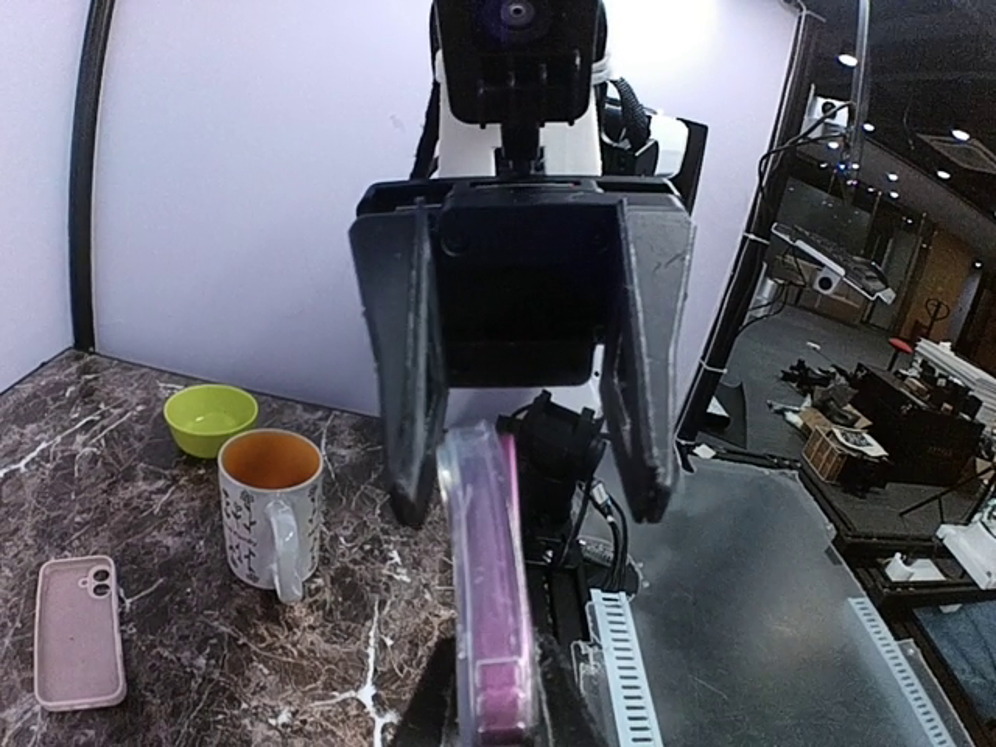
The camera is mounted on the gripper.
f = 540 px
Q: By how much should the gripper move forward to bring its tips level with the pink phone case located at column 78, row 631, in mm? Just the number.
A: 133
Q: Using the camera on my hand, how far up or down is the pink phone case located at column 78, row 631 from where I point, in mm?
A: 223 down
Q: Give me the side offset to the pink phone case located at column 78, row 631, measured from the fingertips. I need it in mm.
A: 328 left
